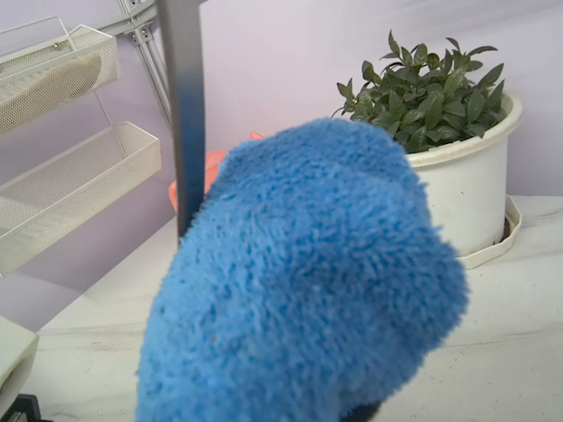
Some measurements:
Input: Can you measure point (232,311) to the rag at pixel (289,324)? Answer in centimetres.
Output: 0.9 centimetres
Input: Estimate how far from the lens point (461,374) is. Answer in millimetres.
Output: 329 millimetres
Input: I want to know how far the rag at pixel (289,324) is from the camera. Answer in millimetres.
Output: 55 millimetres
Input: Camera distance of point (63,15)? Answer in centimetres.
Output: 61.3 centimetres
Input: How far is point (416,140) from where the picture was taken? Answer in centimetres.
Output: 38.1 centimetres
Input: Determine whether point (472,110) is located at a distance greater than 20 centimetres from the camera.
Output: yep
